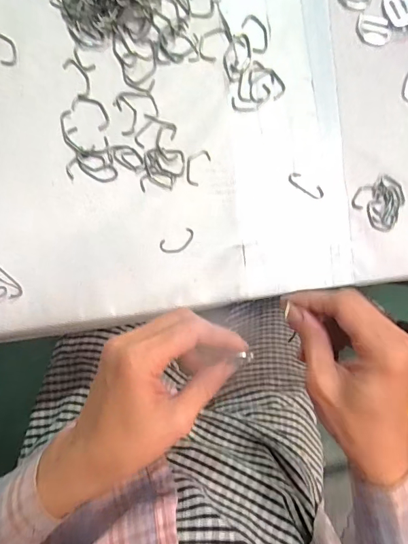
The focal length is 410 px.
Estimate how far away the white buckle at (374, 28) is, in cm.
38.1
